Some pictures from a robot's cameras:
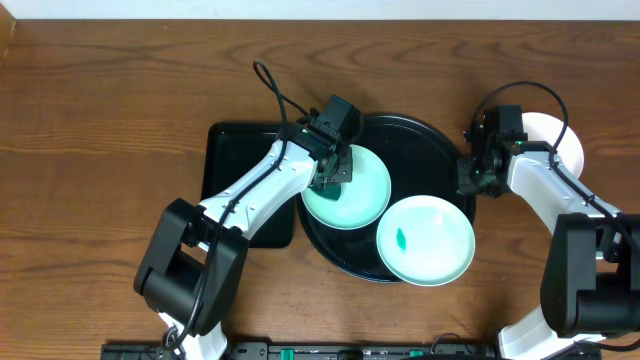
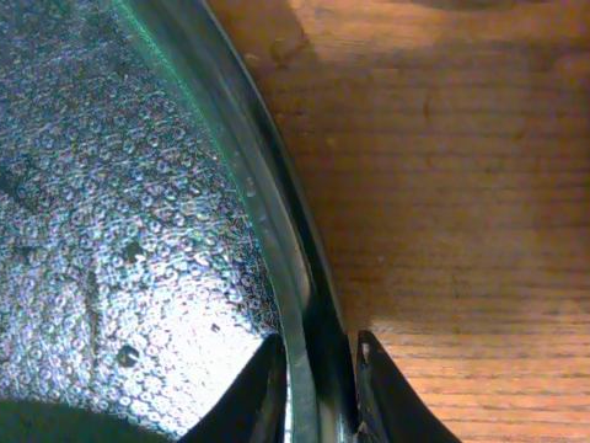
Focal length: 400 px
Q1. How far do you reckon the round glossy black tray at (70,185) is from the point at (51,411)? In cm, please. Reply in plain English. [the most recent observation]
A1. About 6.7 cm apart.

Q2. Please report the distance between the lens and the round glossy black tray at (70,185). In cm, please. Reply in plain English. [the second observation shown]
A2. 10.0 cm, roughly.

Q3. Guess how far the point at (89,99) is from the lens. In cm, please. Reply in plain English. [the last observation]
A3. Depth: 9.4 cm.

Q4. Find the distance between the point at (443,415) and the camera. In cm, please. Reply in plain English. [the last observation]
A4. Close to 10.9 cm.

